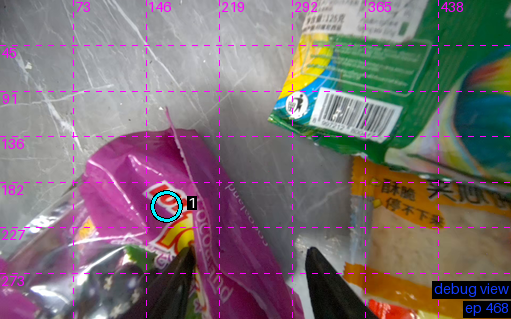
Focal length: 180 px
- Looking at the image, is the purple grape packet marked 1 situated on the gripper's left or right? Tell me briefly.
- I'm going with left.
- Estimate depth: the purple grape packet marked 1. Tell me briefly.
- It's 8.5 cm away.
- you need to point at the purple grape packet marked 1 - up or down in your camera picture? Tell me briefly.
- Up, toward the purple grape packet marked 1.
